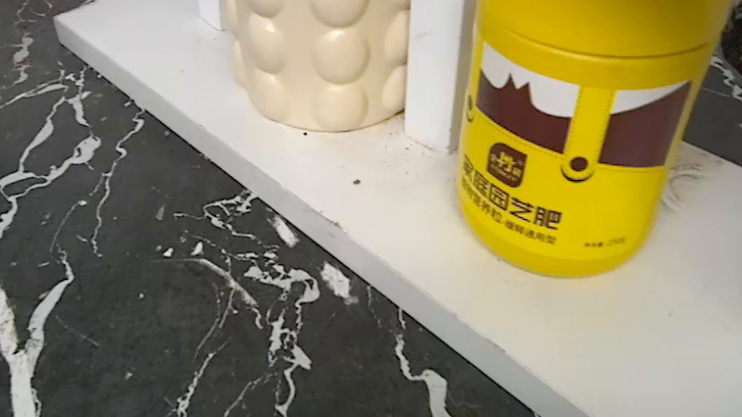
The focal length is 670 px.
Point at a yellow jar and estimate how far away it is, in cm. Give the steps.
Location: (595, 38)
Edges: (475, 41), (688, 118)
Size in the image = √((688 - 475)² + (118 - 41)²) = 226 px
Actual size ≈ 7.0 cm
Distance = focal length × actual size / size in the image = 670 × 7.0 / 226 = 20.8 cm
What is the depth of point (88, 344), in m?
0.244
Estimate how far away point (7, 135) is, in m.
0.344
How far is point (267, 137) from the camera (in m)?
0.310
